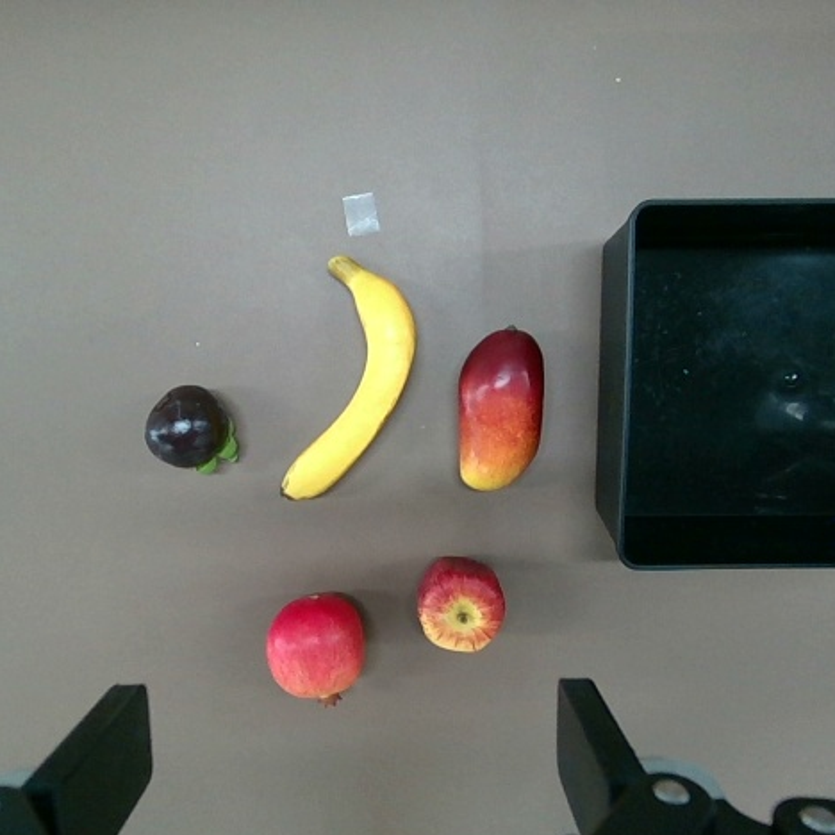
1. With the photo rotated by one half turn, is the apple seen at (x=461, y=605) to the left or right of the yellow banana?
Left.
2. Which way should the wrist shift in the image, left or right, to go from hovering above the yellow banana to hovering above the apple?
Right.
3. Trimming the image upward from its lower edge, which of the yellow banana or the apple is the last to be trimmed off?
The yellow banana.
